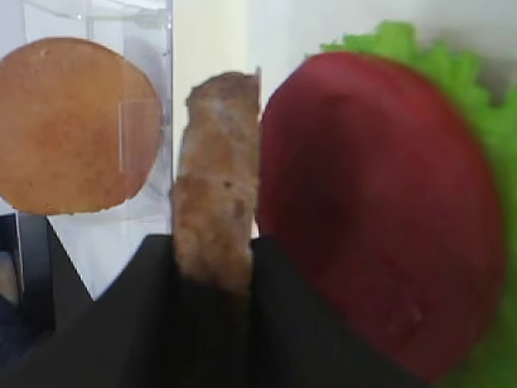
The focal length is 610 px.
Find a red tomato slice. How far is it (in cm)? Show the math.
Position in the image: (381, 200)
Endpoints: (280, 89), (493, 310)
Size in the image = sqrt((493 - 280)^2 + (310 - 89)^2) = 307 px
Real size: about 7.5 cm
Distance = focal length * real size / size in the image = 610 * 7.5 / 307 = 14.9 cm
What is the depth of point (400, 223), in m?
0.13
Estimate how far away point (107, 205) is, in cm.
33.0
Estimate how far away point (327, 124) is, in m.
0.15
